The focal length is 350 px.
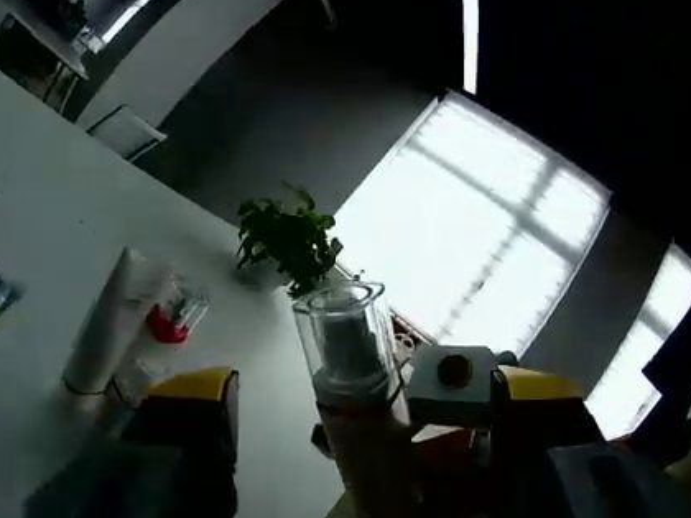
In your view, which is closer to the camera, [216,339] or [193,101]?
[216,339]

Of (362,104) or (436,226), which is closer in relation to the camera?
(436,226)

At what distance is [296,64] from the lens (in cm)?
311.2

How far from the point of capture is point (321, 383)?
0.123m

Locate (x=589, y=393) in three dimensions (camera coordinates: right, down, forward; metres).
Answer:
(1.757, 1.067, 1.956)

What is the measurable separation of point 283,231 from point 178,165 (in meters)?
2.720

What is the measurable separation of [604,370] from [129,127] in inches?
124.63

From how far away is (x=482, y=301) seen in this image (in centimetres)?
238.1

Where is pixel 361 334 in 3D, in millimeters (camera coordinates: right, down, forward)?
(5, 25, 115)

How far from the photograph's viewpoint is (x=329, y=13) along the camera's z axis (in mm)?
2797

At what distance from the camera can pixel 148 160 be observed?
3280 millimetres

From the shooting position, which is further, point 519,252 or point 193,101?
point 193,101

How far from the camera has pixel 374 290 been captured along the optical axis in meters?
0.121

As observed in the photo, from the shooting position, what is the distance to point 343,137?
2.851 metres

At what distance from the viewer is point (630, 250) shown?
204.6 cm

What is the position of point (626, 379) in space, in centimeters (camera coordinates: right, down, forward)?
(208.9, 100.8, 188.7)

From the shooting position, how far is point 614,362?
76.64 inches

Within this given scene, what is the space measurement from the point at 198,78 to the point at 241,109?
23.90 inches

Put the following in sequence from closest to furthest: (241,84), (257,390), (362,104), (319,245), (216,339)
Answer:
(257,390)
(216,339)
(319,245)
(362,104)
(241,84)

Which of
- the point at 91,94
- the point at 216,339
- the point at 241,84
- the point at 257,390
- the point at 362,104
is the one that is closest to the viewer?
the point at 257,390

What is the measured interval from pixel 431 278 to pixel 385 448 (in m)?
2.479

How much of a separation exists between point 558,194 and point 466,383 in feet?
8.926

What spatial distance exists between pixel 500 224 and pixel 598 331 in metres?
1.146
